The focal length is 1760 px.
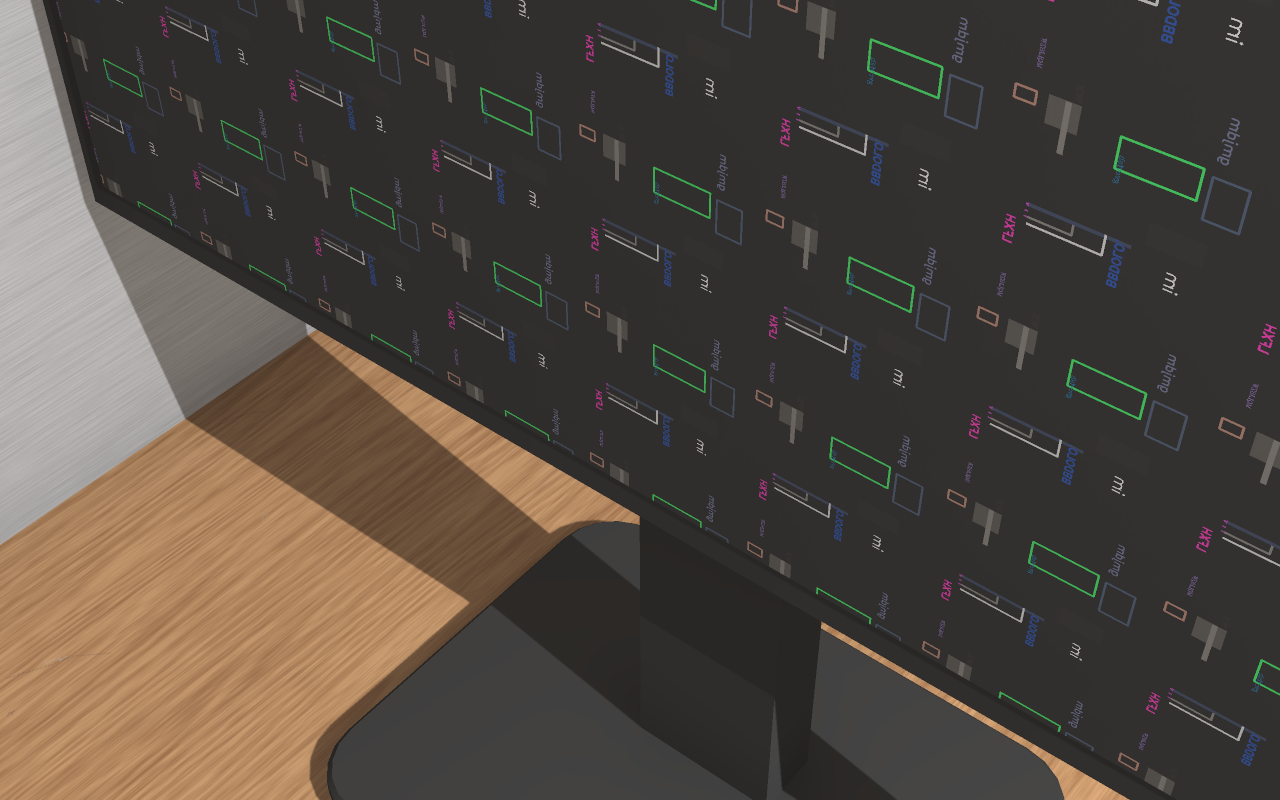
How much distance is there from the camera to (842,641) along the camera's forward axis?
0.660m

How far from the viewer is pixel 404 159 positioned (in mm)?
514

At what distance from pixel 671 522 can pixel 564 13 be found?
16.4cm

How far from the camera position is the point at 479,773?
0.616 metres

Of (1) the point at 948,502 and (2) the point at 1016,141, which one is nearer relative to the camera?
(2) the point at 1016,141

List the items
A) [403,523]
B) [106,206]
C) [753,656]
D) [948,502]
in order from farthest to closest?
[403,523], [106,206], [753,656], [948,502]

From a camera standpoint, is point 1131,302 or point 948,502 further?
point 948,502

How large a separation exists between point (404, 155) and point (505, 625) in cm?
21.9

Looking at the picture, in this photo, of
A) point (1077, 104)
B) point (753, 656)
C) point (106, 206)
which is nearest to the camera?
point (1077, 104)

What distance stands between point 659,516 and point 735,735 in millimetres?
101

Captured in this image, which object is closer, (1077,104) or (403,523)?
(1077,104)

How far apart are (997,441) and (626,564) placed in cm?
28.7

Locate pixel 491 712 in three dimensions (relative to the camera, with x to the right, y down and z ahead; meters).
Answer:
(-0.054, 0.113, 0.635)

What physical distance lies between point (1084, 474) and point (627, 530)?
314 millimetres

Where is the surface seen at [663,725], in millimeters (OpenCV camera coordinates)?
(8, 114, 619)

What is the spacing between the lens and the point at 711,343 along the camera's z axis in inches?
18.49

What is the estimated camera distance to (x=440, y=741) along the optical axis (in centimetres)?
62.6

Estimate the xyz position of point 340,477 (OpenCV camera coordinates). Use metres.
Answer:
(-0.125, 0.032, 0.737)

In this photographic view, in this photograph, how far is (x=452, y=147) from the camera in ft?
1.628

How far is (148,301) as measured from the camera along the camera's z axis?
71.6 centimetres

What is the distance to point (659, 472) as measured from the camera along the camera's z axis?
0.518 metres

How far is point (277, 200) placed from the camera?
1.880 ft

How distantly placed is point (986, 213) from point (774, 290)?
7.3 cm
